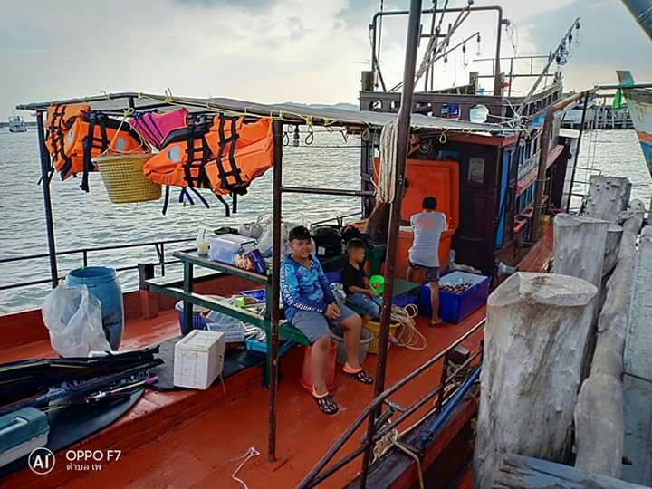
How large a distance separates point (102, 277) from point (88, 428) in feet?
5.09

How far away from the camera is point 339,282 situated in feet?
18.5

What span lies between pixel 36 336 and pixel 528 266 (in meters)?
6.82

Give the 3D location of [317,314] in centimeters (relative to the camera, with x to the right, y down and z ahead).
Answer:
(-7, 58, 400)

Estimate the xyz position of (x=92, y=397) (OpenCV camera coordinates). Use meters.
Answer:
(-1.68, 1.10, 3.51)

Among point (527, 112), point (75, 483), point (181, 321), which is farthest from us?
point (527, 112)

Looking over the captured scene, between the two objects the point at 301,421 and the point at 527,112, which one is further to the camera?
the point at 527,112

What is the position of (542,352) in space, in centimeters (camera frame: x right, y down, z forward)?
(78, 39, 176)

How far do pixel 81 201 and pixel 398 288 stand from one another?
2310 cm

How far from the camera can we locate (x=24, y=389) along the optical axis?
3.21 meters

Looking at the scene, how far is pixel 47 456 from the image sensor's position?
9.78ft

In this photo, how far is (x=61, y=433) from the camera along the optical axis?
126 inches

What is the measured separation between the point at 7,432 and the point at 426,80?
302 inches

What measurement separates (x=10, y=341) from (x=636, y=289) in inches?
204

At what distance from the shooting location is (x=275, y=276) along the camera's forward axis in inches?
123

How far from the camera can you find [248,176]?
2955mm

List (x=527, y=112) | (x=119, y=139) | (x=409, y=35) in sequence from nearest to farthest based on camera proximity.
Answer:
(x=409, y=35)
(x=119, y=139)
(x=527, y=112)

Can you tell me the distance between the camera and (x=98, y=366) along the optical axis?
3.56 meters

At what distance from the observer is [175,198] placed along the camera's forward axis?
74.3 ft

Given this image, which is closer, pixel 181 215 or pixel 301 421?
pixel 301 421

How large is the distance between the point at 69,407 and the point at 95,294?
1.12m

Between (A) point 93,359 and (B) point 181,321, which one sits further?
(B) point 181,321

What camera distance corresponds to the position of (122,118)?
3818 mm
